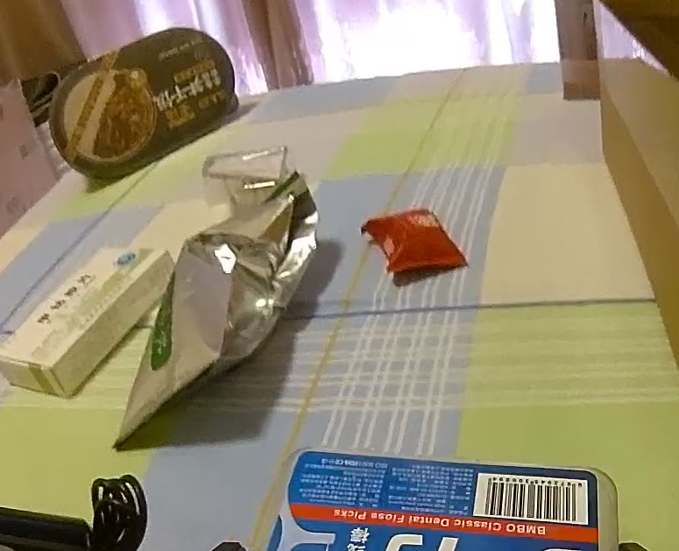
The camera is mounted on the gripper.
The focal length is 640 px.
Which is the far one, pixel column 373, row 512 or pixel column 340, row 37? Pixel column 340, row 37
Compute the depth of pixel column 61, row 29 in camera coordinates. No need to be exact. About 1.7 m
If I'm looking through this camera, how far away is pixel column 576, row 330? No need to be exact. About 0.3 m
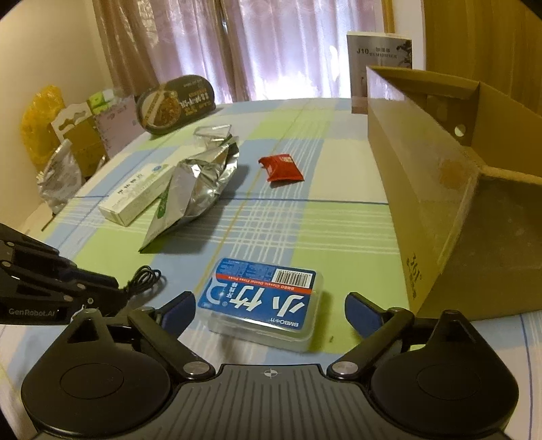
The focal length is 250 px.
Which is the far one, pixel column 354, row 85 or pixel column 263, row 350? Pixel column 354, row 85
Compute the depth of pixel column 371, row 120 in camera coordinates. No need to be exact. About 0.3 m
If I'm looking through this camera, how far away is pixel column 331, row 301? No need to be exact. About 0.2 m
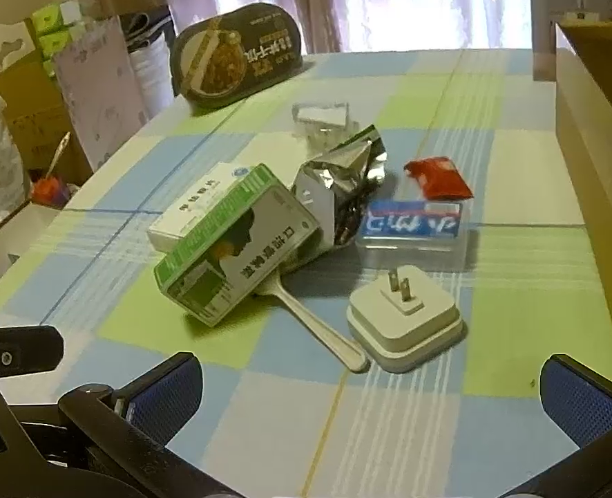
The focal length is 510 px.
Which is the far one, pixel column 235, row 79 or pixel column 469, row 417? Pixel column 235, row 79
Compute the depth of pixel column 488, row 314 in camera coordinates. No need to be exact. About 0.3 m
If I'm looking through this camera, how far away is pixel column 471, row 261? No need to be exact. About 0.4 m
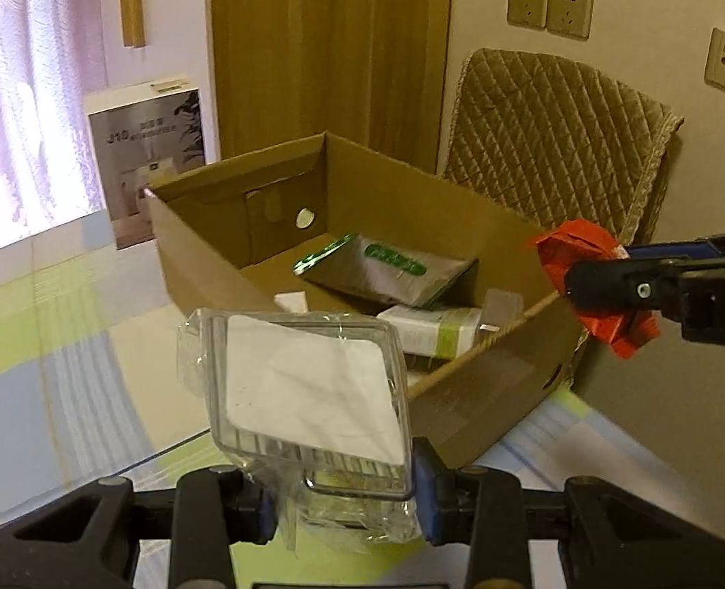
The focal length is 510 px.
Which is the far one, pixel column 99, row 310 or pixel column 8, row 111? Pixel column 8, row 111
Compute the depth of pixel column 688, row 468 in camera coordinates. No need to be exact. About 0.8 m
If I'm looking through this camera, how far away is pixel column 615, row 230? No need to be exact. About 0.7 m
